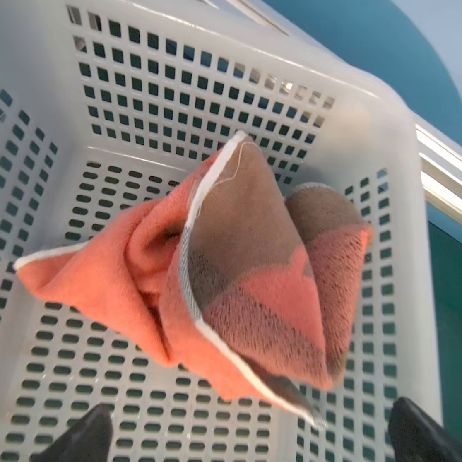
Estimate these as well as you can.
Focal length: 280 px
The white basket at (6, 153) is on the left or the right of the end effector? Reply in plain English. From the hand's current position, the white basket at (6, 153) is to the left.
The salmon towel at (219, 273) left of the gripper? Yes.
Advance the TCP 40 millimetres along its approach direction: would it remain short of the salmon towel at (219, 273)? Yes.
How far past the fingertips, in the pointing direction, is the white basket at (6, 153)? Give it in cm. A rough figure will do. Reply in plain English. Counting only the direction the gripper points, the white basket at (6, 153) is ahead of the jaw tips by 11 centimetres.
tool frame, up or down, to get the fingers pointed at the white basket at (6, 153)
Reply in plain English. In the end effector's frame, pointing straight at the white basket at (6, 153) requires the gripper to move up.
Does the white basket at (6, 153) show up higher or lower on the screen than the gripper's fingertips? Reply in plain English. The white basket at (6, 153) is higher in the image.
